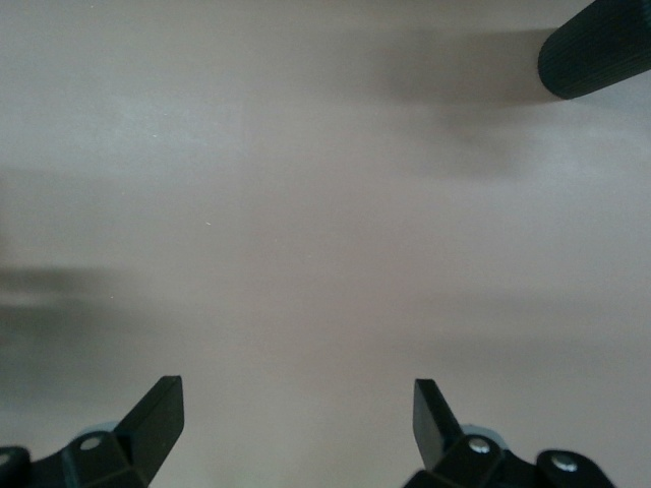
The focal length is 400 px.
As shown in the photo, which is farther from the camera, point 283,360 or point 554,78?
point 283,360

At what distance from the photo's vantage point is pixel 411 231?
57.1 centimetres

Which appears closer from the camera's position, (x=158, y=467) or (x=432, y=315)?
(x=158, y=467)

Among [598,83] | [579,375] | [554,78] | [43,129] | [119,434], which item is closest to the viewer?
[119,434]

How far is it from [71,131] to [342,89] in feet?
1.28

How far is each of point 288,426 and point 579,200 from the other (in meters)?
0.55

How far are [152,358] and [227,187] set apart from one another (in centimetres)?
29.2

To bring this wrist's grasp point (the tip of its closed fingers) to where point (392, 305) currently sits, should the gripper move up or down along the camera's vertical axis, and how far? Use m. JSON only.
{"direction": "down", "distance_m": 0.030}

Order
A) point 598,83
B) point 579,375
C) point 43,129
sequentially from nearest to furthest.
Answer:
point 598,83 → point 43,129 → point 579,375

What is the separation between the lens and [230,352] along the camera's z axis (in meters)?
0.60

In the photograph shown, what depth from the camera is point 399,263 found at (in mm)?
578

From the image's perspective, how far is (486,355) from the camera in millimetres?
595

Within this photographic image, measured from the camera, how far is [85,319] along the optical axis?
1.970ft

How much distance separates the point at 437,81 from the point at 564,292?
358mm

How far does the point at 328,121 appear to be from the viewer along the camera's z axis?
551 mm

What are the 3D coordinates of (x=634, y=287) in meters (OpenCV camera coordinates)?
(0.452, 0.062, 0.576)

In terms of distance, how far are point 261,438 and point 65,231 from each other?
0.44 m

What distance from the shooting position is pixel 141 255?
58.4cm

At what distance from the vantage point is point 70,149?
0.56 meters

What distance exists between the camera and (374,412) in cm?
61.2

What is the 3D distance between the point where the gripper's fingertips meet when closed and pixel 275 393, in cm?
48.5

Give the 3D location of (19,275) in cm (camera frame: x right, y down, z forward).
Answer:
(-46.8, 4.5, 59.2)

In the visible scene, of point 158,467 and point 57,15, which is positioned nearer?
point 158,467

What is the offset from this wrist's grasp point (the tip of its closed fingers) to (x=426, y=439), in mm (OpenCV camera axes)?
(45, 7, -29)

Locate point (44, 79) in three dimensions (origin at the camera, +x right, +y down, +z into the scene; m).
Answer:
(-0.401, -0.234, 0.550)

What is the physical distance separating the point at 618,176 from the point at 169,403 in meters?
0.65

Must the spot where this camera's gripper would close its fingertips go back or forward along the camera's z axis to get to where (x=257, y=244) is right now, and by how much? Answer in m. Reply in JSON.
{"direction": "forward", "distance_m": 0.414}
